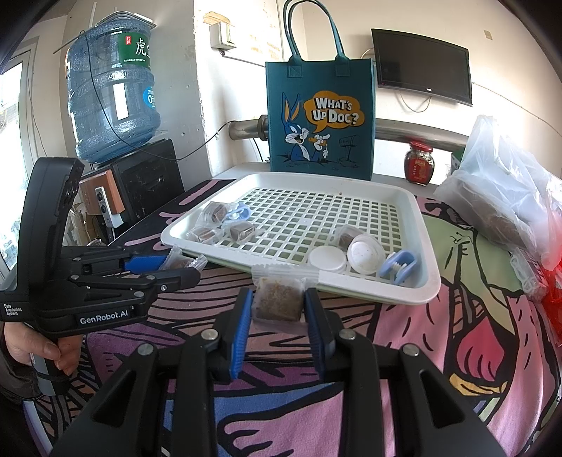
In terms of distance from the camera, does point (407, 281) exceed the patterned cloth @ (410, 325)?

Yes

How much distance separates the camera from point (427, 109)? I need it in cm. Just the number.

105.9

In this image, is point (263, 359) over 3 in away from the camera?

Yes

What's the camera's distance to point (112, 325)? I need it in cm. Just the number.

9.2

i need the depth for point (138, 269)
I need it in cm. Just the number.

17.1

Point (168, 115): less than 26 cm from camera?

No

